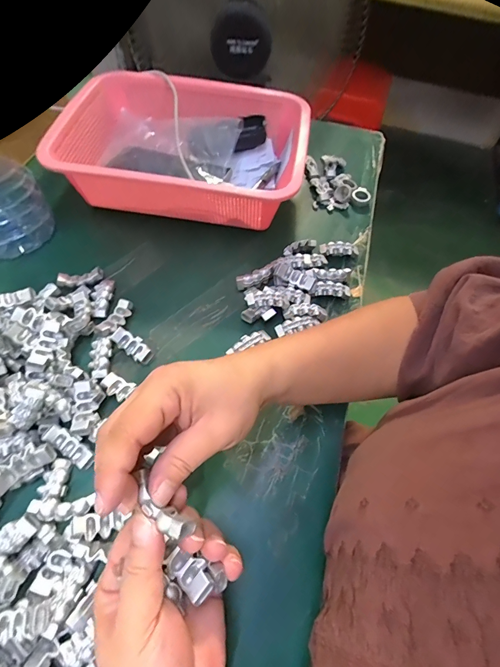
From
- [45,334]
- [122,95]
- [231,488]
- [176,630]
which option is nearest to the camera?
[176,630]

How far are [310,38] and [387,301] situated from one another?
0.518m

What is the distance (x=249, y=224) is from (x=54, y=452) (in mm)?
321

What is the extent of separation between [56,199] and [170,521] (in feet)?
1.393

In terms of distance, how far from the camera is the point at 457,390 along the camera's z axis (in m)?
0.225

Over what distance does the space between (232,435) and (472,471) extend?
12.9 cm

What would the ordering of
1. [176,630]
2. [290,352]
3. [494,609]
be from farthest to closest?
[290,352] > [176,630] > [494,609]

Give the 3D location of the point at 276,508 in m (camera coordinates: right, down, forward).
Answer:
(0.023, 0.147, 0.291)

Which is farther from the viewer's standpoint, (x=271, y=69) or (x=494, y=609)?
(x=271, y=69)

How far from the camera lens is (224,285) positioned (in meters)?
0.408

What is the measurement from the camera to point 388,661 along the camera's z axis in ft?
0.515

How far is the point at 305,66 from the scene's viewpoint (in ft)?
2.005

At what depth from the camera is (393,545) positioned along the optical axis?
17.8 centimetres

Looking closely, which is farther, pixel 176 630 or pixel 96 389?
pixel 96 389

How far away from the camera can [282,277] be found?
1.293 ft

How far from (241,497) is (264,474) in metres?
0.027

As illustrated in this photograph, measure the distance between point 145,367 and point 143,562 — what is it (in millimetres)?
194

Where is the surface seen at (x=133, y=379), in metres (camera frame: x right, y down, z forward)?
(-0.115, 0.045, 0.341)

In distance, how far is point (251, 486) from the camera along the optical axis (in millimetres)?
298

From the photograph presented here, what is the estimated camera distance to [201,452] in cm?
20.5

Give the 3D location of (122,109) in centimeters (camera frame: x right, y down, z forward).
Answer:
(-18.5, -32.5, 50.4)

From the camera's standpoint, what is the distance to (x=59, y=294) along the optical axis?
379 millimetres

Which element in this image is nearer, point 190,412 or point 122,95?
point 190,412
